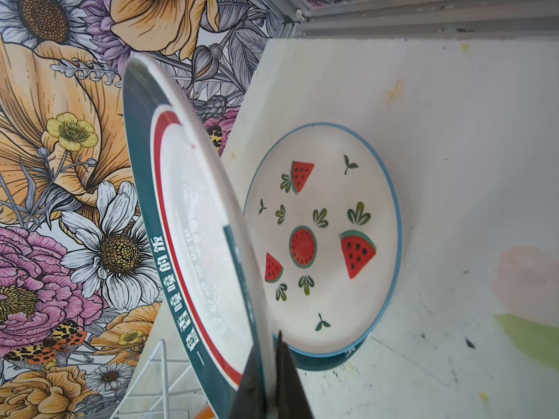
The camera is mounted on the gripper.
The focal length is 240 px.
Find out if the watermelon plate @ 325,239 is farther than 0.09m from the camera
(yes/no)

yes

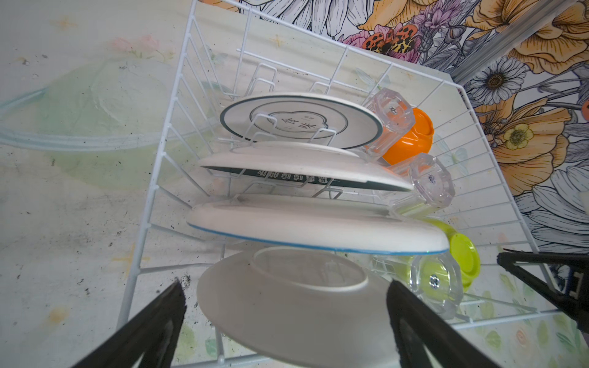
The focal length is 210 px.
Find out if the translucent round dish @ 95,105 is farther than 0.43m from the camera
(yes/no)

no

